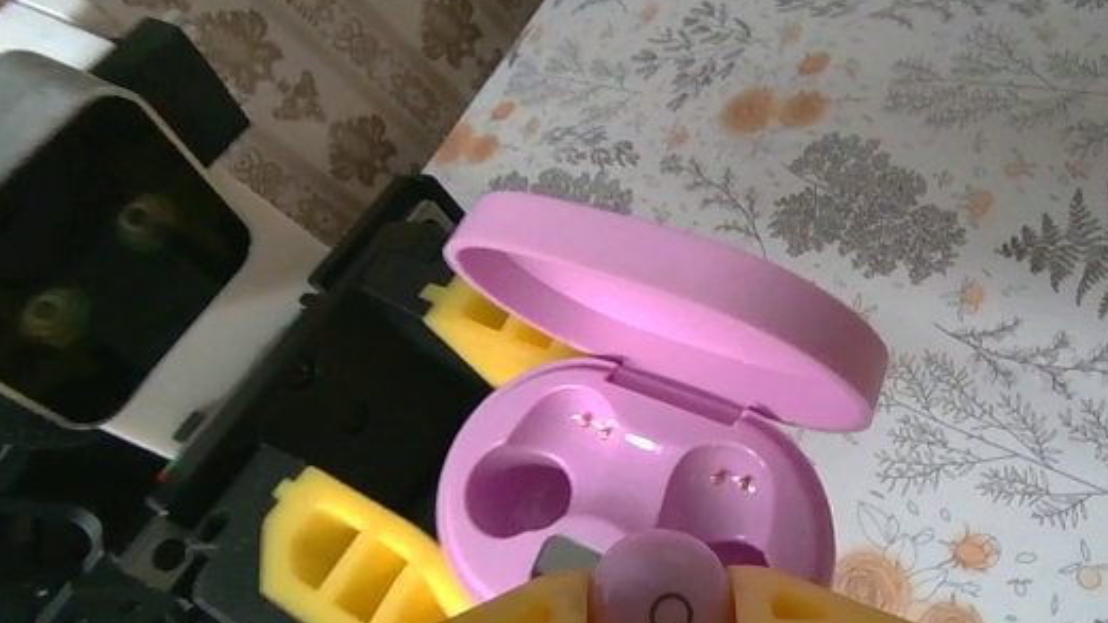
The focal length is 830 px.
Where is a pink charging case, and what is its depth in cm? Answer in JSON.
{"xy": [639, 283], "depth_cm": 8.9}
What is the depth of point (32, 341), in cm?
11.3
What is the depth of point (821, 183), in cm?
52.3
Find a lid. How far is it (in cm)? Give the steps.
Location: (692, 311)
Opposite edges: (459, 228), (882, 378)
Size in the image = √((882 - 459)² + (378 - 228)²) = 449 px
Physical size ≈ 5.3 cm
Distance = focal length · physical size / size in the image = 830 · 5.3 / 449 = 9.8 cm
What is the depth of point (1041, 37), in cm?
49.6
